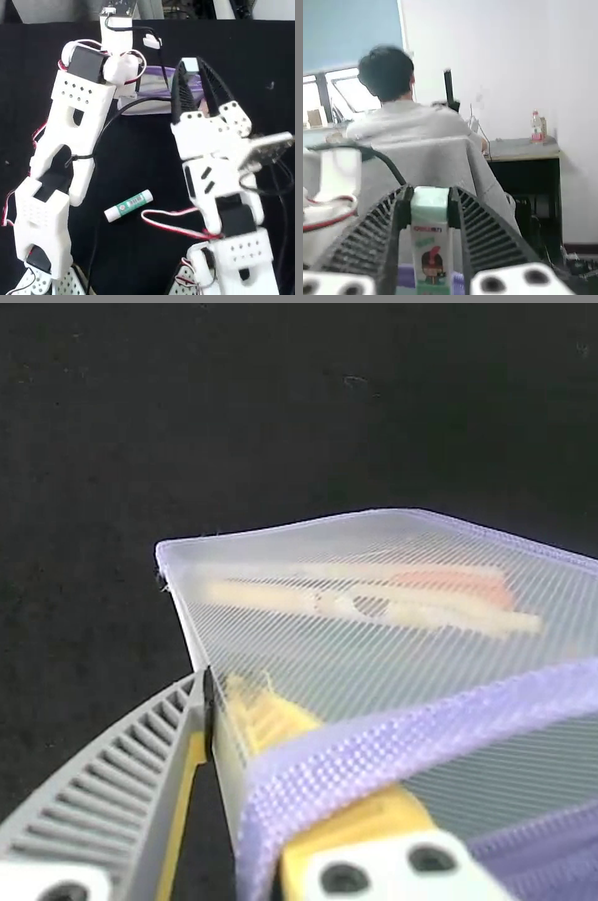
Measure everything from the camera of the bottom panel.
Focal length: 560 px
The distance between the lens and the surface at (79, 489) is 12.6 inches.
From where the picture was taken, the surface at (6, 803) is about 11.7 inches away.
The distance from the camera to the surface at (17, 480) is 12.6 inches.
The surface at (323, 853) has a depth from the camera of 3.0 inches.
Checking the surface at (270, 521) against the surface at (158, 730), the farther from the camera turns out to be the surface at (270, 521).
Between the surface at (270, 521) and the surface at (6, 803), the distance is 8.2 inches.
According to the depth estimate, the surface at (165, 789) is 3.8 inches from the camera.
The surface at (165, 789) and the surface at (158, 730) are 0.7 inches apart.
